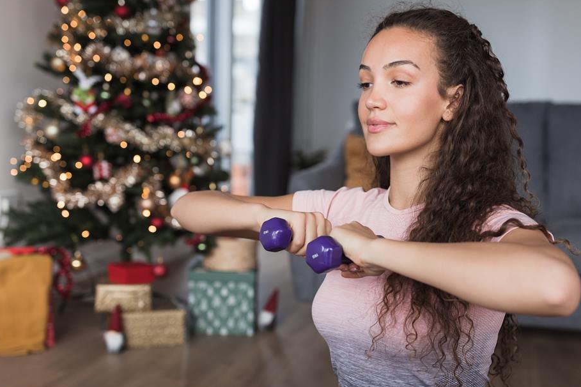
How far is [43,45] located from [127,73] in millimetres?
709

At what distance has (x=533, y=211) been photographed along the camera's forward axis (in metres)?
1.13

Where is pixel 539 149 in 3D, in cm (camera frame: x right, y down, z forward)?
(124, -22, 363)

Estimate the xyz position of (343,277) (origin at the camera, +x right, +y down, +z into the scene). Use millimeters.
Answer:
(87, 138, 1184)

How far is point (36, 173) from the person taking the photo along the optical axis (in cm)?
304

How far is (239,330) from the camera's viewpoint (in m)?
3.02

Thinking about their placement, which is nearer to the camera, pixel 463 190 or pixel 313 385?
pixel 463 190

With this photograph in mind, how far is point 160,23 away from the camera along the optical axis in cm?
311

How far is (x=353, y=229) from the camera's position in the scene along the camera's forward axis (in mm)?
972

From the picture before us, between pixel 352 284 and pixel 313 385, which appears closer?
pixel 352 284

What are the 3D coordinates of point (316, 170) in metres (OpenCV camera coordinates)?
(0.12, -0.11, 3.45)

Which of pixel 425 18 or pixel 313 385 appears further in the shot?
pixel 313 385

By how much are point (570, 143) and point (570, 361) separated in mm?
1235

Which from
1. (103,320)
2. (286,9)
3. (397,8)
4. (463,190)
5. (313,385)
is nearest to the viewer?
(463,190)

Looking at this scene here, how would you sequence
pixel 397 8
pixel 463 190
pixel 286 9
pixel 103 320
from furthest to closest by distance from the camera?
pixel 286 9
pixel 103 320
pixel 397 8
pixel 463 190

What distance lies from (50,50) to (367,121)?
9.08ft

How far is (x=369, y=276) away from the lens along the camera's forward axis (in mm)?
1118

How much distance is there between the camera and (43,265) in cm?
275

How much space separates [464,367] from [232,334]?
2009mm

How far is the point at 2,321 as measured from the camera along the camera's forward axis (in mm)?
2691

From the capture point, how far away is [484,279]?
0.86m

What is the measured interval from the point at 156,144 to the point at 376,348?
2.15m

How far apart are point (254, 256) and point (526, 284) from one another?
2.31m
